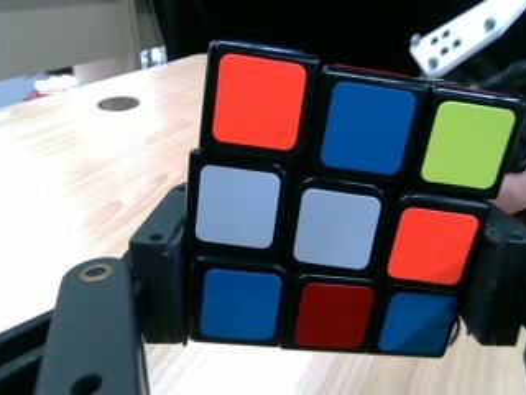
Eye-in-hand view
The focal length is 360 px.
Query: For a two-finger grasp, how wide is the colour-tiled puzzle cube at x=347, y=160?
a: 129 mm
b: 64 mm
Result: b
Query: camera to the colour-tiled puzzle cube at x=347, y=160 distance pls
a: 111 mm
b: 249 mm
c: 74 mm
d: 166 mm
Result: c
